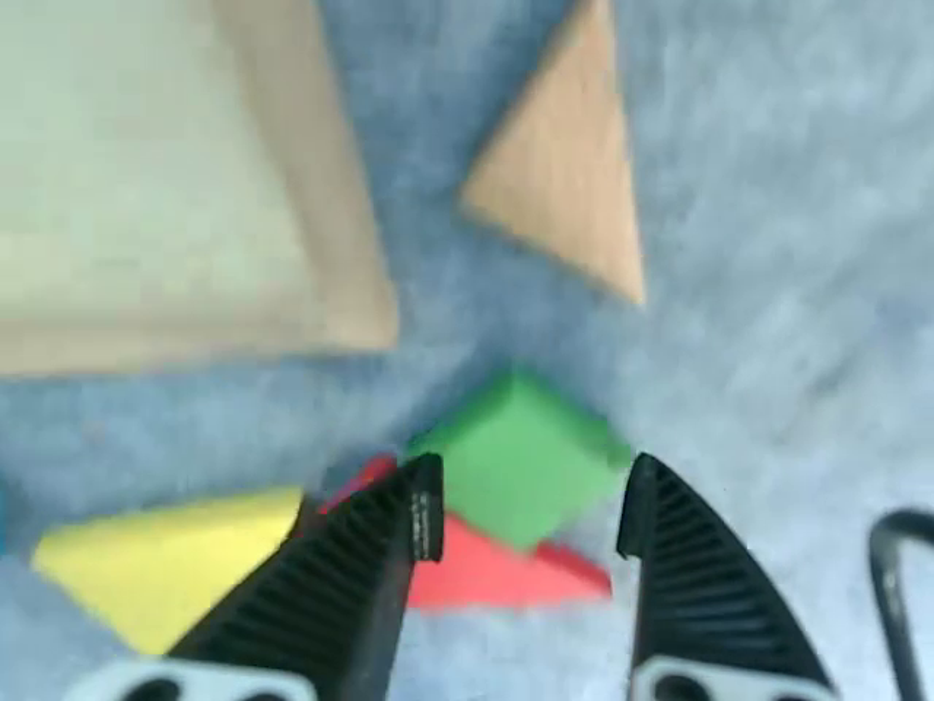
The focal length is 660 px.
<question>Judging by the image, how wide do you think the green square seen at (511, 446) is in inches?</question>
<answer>about 1.4 in</answer>
